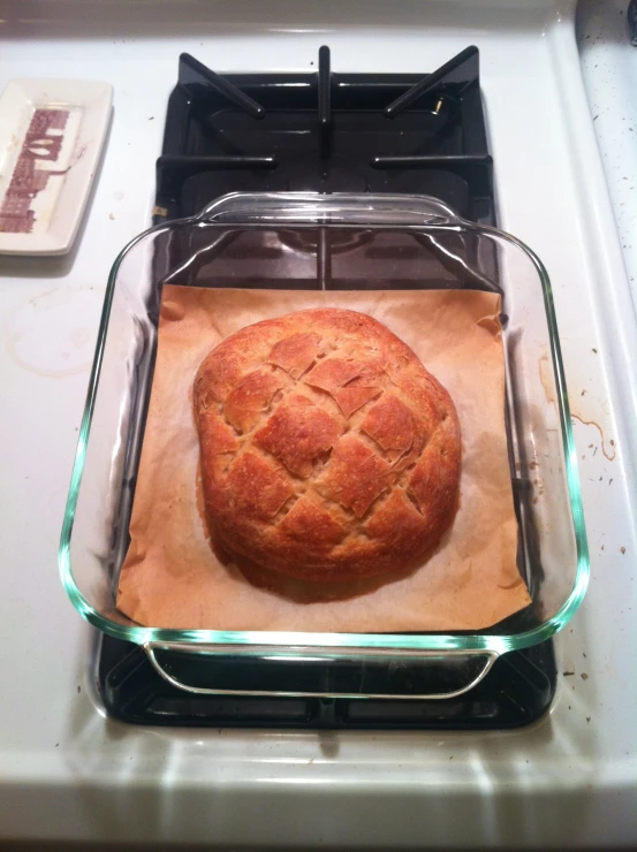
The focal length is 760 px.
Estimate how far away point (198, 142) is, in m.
0.461
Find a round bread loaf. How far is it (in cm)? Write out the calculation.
Location: (325, 447)
Edges: (233, 334), (417, 560)
Size in pixels = sqrt((417 - 233)^2 + (560 - 334)^2) = 291 px
True size: about 12.8 cm
Distance from the camera = focal length * true size / size in pixels = 760 * 12.8 / 291 = 33.4 cm
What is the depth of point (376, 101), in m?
0.468
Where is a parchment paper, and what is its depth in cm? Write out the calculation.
Location: (277, 603)
Edges: (131, 517), (505, 448)
Size in pixels = sqrt((505 - 131)^2 + (517 - 448)^2) = 380 px
True size: about 17.4 cm
Distance from the camera = focal length * true size / size in pixels = 760 * 17.4 / 380 = 34.8 cm
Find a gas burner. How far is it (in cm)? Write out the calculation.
Location: (355, 162)
Edges: (318, 724), (323, 47)
Size in pixels = sqrt((323 - 318)^2 + (724 - 47)^2) = 677 px
True size: about 39.2 cm
Distance from the camera = focal length * true size / size in pixels = 760 * 39.2 / 677 = 44.0 cm
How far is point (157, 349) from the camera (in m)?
0.387
